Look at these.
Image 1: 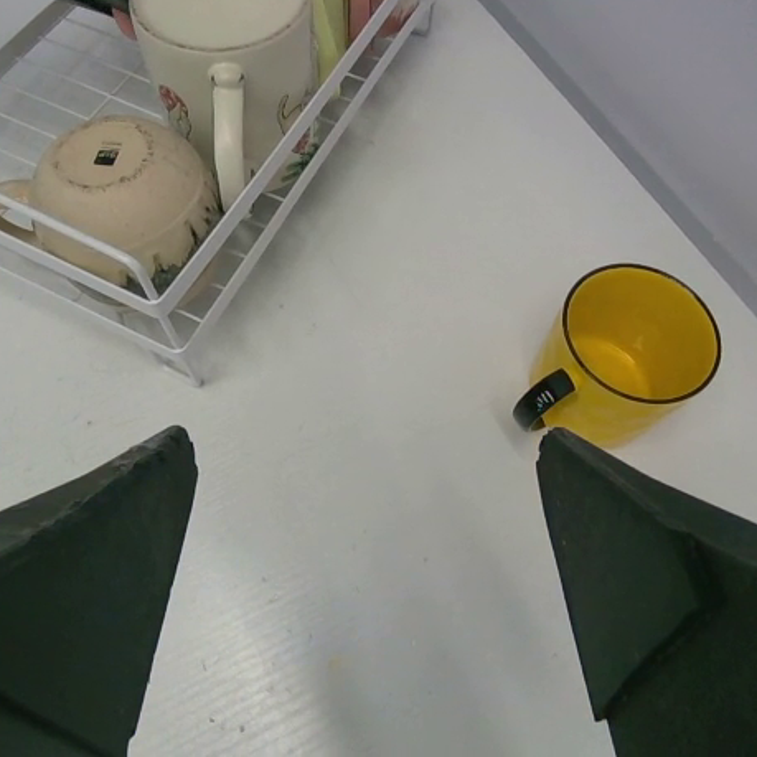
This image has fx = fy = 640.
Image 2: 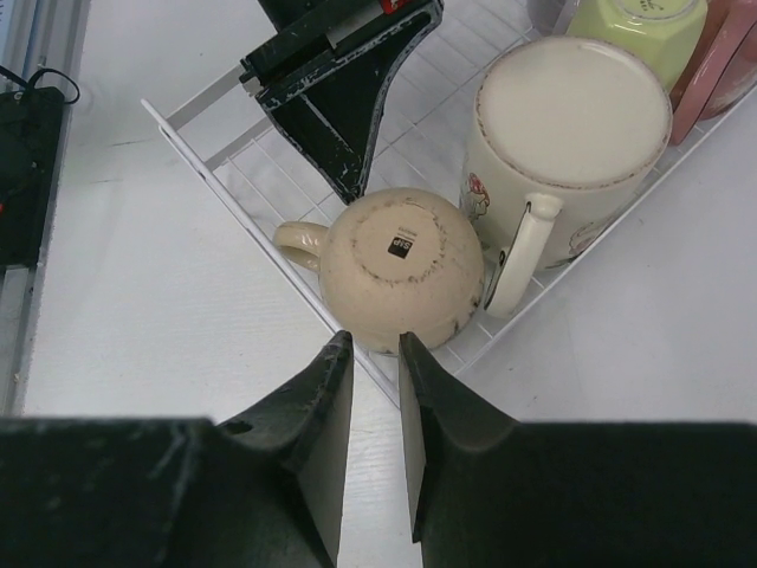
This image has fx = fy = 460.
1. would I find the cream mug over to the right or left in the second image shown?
right
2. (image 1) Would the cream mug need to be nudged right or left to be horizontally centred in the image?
right
